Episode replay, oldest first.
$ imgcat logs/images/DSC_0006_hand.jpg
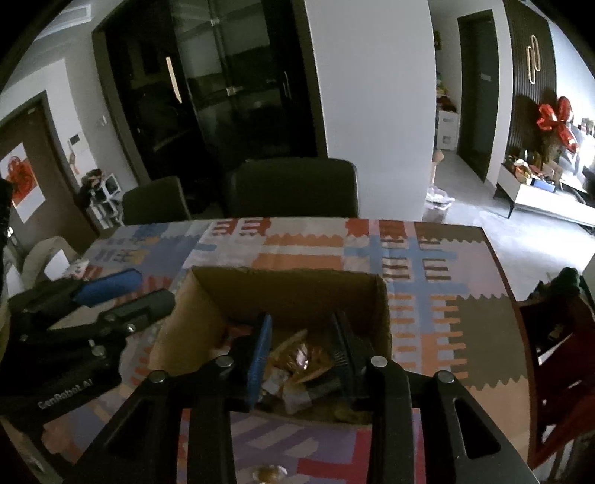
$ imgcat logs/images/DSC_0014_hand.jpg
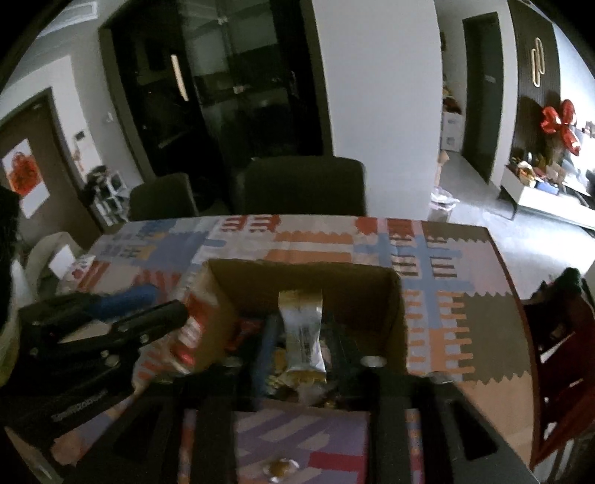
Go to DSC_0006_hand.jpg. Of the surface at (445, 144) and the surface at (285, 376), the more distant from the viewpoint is the surface at (445, 144).
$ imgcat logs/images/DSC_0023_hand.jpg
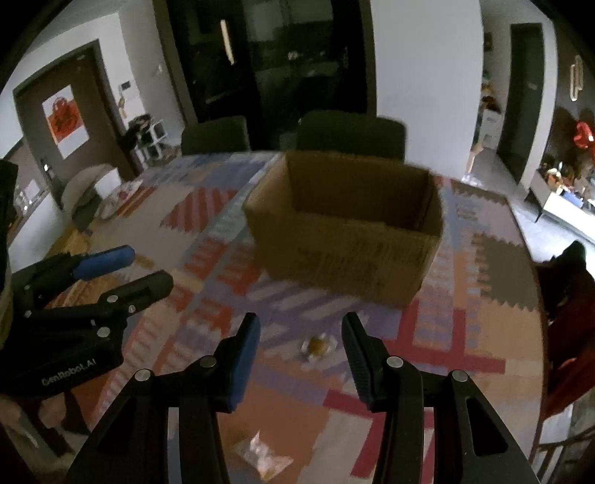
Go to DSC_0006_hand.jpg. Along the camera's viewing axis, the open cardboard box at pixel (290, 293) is 26.4cm out.
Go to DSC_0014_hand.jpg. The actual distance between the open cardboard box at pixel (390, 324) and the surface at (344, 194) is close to 40.9cm.
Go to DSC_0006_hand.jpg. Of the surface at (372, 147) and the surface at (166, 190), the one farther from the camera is the surface at (372, 147).
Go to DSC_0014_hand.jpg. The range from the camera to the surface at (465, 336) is 28.8cm.
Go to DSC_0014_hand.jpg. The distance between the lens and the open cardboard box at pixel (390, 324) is 23.6cm.
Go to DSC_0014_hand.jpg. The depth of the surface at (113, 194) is 145.1cm.
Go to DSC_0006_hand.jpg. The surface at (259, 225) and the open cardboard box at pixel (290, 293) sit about 34.1cm from each other.
